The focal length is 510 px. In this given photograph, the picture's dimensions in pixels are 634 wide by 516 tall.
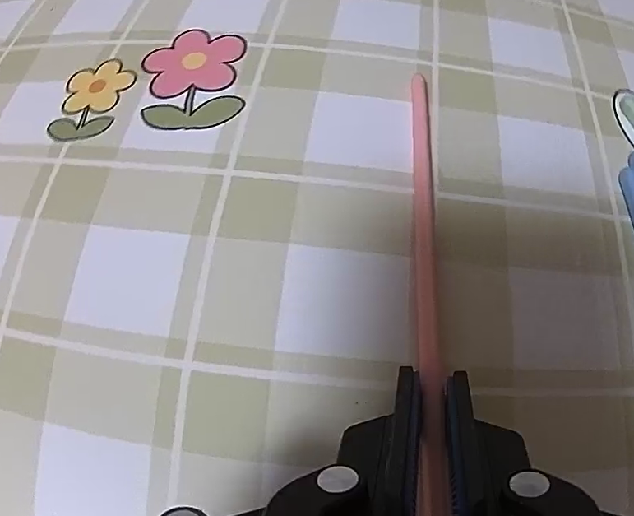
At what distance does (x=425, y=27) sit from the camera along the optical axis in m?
0.192

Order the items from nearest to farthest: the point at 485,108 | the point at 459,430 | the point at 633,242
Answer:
the point at 459,430 → the point at 633,242 → the point at 485,108

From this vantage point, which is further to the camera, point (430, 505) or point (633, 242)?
point (633, 242)

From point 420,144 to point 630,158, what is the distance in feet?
0.269

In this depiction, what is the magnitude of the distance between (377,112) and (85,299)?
0.373 feet

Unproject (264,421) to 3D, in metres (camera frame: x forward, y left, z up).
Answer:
(0.126, 0.015, -0.042)

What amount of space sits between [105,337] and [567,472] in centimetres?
13.4

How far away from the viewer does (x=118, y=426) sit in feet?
0.409

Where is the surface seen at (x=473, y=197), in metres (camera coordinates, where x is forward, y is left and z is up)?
(0.155, -0.049, 0.019)

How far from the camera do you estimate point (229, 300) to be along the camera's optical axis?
0.140 meters

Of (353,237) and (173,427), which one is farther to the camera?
(353,237)

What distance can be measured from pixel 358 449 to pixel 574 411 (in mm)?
73

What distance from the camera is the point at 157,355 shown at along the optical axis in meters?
0.133

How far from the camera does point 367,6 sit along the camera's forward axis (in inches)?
7.77

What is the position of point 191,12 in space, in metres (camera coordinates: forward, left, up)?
(0.196, 0.059, 0.103)

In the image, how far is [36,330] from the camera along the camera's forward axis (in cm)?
13.6

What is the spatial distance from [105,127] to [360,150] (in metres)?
0.093

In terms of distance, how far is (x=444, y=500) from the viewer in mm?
109

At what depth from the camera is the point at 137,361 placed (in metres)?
0.133

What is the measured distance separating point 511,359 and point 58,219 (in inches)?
5.81

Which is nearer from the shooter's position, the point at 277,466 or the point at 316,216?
the point at 277,466

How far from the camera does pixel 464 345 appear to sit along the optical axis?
13.4cm

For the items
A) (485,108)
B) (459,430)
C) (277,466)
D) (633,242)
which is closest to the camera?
(459,430)
